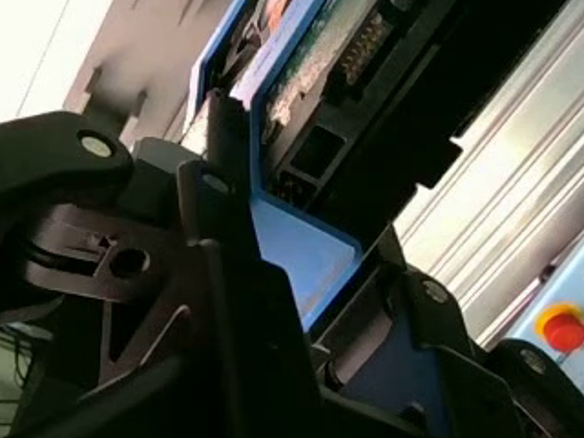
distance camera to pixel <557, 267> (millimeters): 555
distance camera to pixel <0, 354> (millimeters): 1437
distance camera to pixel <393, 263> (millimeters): 139
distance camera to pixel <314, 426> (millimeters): 81
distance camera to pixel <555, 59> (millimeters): 497
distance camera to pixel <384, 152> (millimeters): 136
